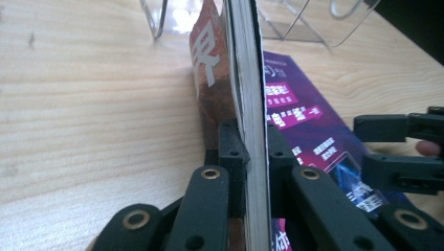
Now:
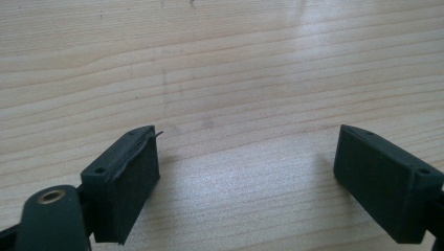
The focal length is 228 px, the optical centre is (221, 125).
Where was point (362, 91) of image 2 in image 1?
[179, 139]
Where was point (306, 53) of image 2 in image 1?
[138, 104]
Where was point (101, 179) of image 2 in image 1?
on the gripper
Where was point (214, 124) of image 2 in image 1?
[18, 171]
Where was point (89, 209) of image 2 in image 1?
on the gripper
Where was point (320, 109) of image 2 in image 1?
[139, 155]
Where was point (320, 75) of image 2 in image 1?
[146, 125]
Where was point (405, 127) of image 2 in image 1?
hidden
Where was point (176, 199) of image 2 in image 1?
out of view
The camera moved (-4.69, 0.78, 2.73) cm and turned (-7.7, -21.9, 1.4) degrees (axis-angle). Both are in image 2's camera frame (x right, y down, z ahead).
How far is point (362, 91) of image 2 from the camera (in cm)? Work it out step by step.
Match in image 1: (179, 139)
Lens distortion: small
Without the rotation = (179, 139) rotated by (7.7, 21.9, -1.4) degrees = (267, 108)
Shift in x = 267 − 362 = -95 px
Pixels from centre = 267 − 221 = 46 px
Depth = (focal length × move right − pixels from centre × move ahead) ÷ shift = (228 × (-4.69) − 46 × 2.73) ÷ (-95) = (-1069.32 − 125.58) ÷ (-95) = -1194.9 ÷ (-95) = 12.6 cm
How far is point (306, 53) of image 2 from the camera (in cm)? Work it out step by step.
Match in image 1: (138, 104)
Lens distortion: small
Without the rotation = (138, 104) rotated by (7.7, 21.9, -1.4) degrees = (227, 75)
Shift in x = 227 − 306 = -79 px
Pixels from centre = 227 − 221 = 6 px
Depth = (focal length × move right − pixels from centre × move ahead) ÷ shift = (228 × (-4.69) − 6 × 2.73) ÷ (-79) = (-1069.32 − 16.38) ÷ (-79) = -1085.7 ÷ (-79) = 13.7 cm
